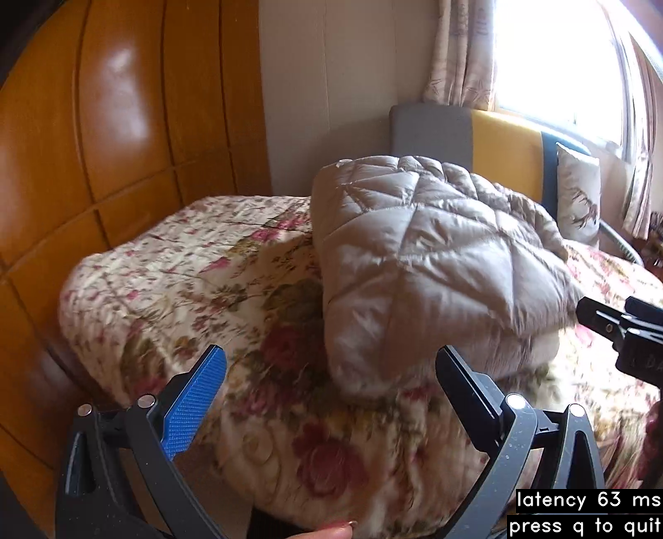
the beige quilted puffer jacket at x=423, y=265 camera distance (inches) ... 6.8
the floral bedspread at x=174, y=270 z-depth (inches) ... 14.9
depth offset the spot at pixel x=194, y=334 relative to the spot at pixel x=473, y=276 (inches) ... 3.7
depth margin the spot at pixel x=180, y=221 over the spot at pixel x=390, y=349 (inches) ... 15.9
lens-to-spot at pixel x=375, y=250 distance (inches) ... 7.9
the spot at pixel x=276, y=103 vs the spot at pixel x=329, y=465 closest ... spot at pixel x=329, y=465
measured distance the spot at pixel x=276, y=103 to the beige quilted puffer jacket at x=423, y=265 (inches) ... 63.0
